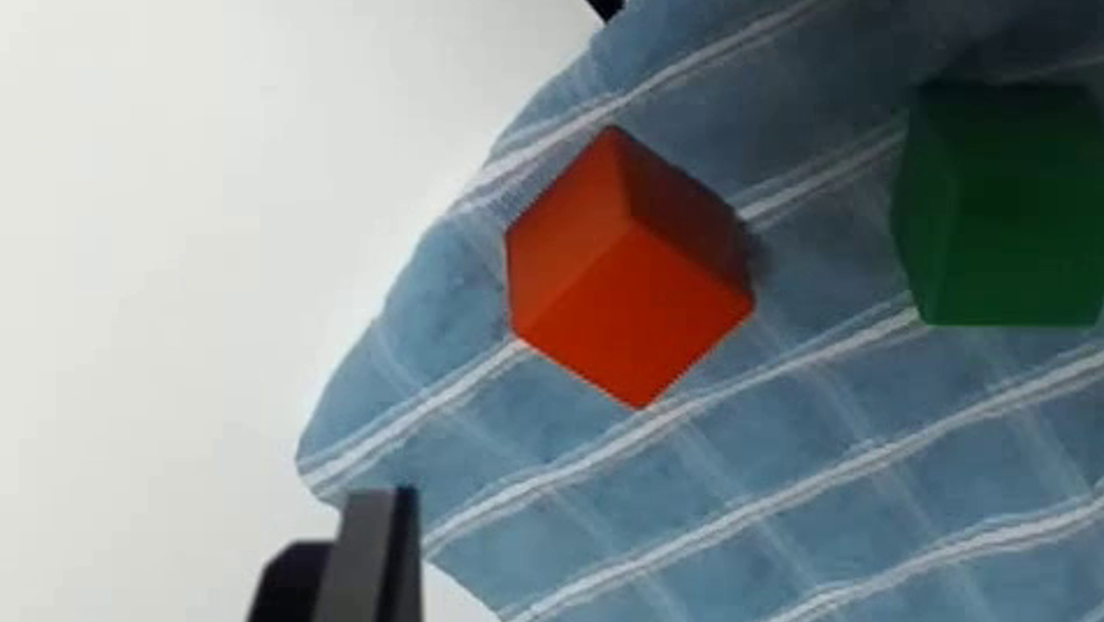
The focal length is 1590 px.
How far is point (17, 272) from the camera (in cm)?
49.8
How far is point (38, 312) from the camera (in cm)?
50.9
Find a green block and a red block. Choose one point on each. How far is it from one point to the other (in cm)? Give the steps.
Green block: pixel (1014, 175), depth: about 41.7 cm
Red block: pixel (622, 244), depth: about 42.5 cm
Difference in the image plane: about 10.4 cm
Depth difference = 42.5 - 41.7 = 0.8 cm
Distance = sqrt(difference in the image plane^2 + depth difference^2) = sqrt(10.4^2 + 0.8^2) = 10.4 cm
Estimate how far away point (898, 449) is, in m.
0.54
